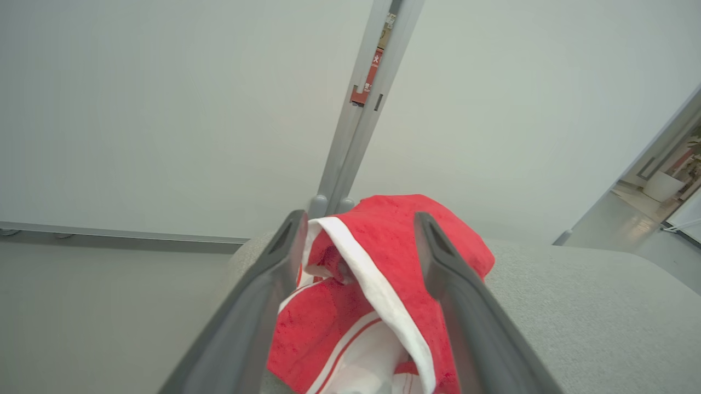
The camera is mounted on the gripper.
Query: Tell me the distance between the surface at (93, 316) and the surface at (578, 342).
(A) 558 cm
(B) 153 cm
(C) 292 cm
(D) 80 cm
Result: (D)
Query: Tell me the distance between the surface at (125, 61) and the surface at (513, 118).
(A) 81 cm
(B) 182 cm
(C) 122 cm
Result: (A)
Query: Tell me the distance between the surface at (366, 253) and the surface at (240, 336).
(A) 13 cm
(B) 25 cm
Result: (A)
